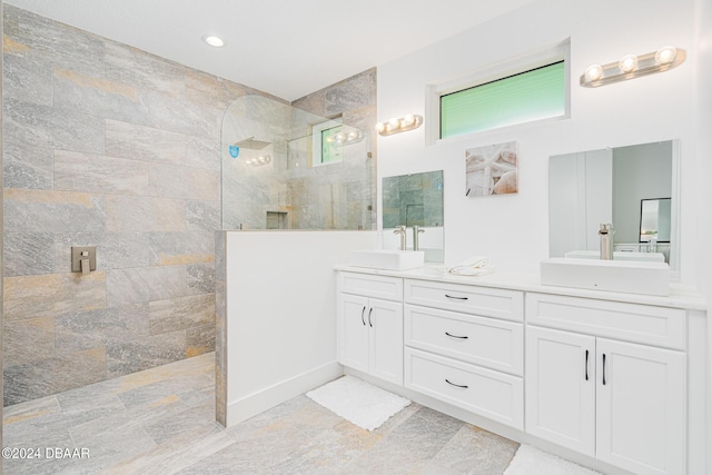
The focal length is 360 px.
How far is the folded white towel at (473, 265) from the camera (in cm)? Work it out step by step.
Endpoints: (447, 270), (494, 266)
Real size ≈ 29.3 cm
Apparent size = √((494 - 447)² + (270 - 266)²) = 47 px
Depth = focal length · real size / apparent size = 360 · 29.3 / 47 = 224.4 cm
